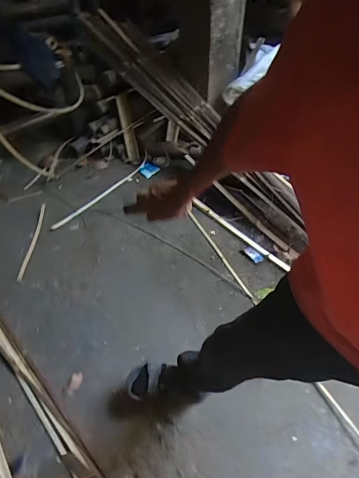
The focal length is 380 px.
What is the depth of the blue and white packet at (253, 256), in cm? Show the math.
Edge pixels: (245, 248), (261, 262)
True size: about 8.4 cm
Size in the image = sqrt((261 - 245)^2 + (262 - 248)^2) = 21 px
Depth = focal length * true size / size in the image = 380 * 8.4 / 21 = 152.0 cm
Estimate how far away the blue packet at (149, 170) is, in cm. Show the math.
Edge pixels: (143, 177), (156, 165)
True size: about 8.7 cm
Size in the image = sqrt((156 - 143)^2 + (177 - 165)^2) = 18 px
Depth = focal length * true size / size in the image = 380 * 8.7 / 18 = 183.7 cm
